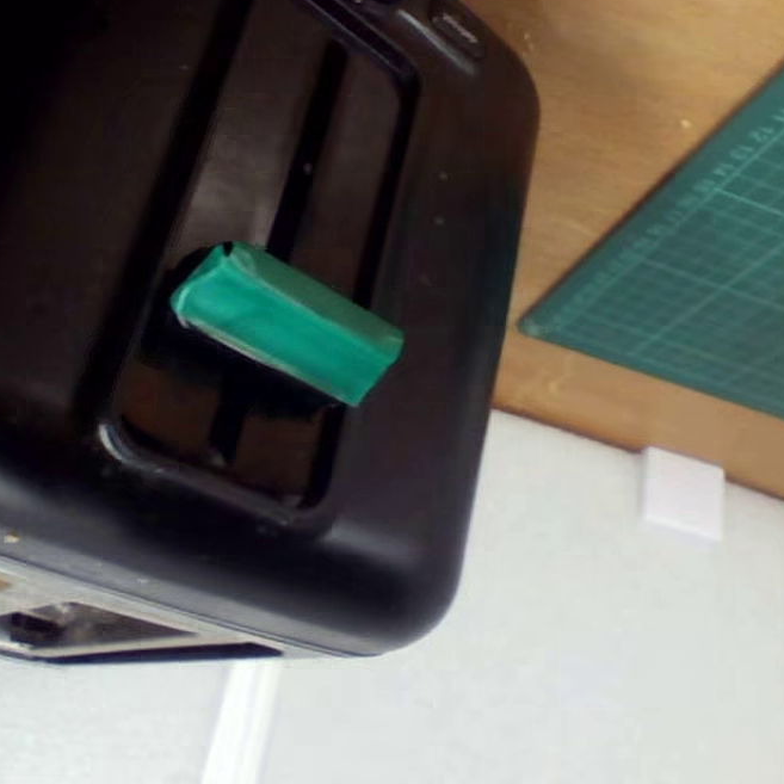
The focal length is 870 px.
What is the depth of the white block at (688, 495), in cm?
76.5
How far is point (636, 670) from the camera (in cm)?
68.2
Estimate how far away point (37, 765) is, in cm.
55.3
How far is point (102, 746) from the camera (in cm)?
56.7
